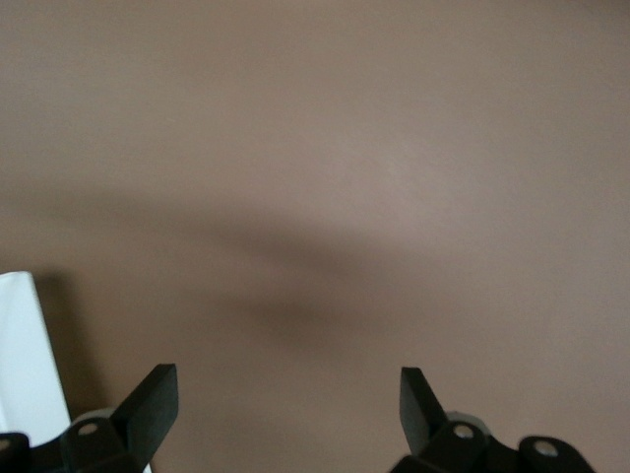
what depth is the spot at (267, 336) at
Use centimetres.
The depth is 41.0 centimetres.
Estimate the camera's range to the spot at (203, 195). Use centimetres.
It's 40.1 centimetres away.
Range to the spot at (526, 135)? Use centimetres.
The spot at (526, 135) sits about 36.4 centimetres away.
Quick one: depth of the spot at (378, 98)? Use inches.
The depth is 14.7 inches.
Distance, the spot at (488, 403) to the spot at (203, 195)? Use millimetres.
Roughly 369 millimetres.
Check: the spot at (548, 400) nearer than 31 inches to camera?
yes
